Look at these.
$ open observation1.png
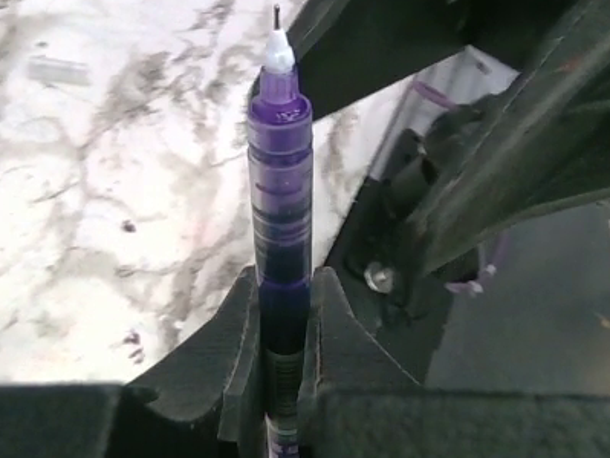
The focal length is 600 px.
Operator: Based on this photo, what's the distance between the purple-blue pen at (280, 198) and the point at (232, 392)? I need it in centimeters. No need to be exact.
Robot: About 3 cm.
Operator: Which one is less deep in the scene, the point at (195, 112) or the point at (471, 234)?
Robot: the point at (471, 234)
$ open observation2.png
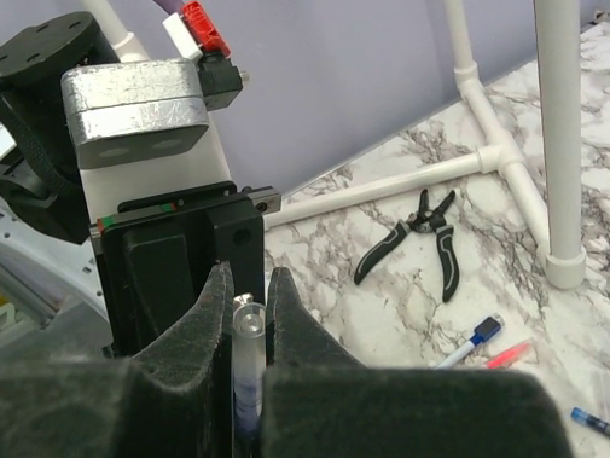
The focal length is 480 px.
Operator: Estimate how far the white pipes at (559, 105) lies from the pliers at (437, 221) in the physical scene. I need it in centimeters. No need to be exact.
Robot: It comes to 27 cm.
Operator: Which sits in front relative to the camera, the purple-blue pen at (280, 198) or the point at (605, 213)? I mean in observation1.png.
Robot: The purple-blue pen at (280, 198).
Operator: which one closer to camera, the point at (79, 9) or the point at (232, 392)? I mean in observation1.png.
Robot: I'd say the point at (232, 392).
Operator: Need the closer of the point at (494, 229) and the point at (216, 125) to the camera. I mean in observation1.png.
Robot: The point at (494, 229) is closer to the camera.
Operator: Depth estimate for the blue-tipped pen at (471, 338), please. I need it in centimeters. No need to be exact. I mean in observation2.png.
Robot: Estimated at 47 cm.
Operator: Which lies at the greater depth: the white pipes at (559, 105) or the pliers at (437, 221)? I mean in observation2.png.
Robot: The pliers is the more distant one.
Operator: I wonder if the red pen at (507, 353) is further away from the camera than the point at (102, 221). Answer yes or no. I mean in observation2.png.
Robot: yes
